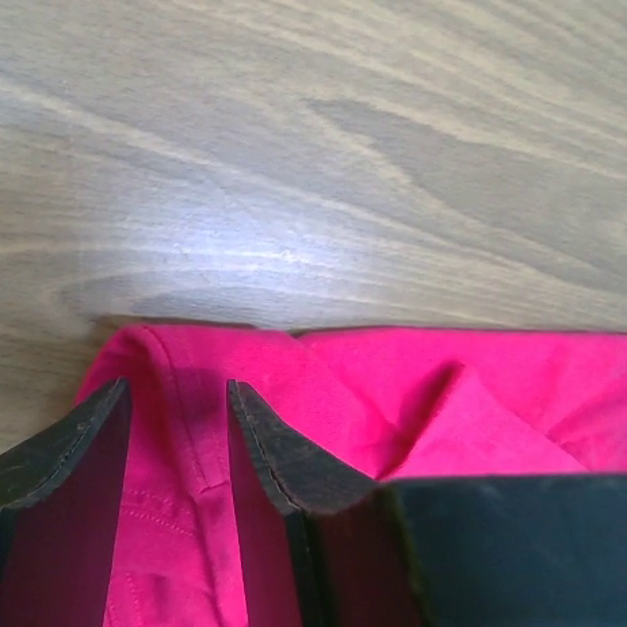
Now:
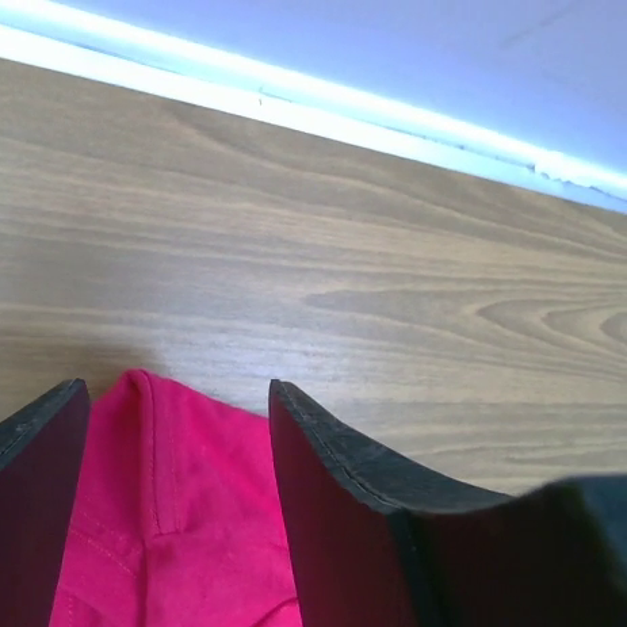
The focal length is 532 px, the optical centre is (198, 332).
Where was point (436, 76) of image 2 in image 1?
out of view
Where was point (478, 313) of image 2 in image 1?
out of view
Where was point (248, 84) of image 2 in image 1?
out of view
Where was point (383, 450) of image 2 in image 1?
on the gripper
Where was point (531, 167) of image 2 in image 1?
out of view
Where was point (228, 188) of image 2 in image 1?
out of view
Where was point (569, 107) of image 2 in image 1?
out of view
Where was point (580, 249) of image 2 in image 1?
out of view
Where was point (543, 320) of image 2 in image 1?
out of view
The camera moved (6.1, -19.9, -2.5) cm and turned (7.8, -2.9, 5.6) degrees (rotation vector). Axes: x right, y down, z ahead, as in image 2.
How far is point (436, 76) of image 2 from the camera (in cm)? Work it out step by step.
In image 1: out of view, so can't triangulate
Depth by eye ≈ 20.2 cm
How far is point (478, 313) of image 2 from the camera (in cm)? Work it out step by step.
In image 1: out of view, so can't triangulate
Depth by eye ≈ 25.2 cm
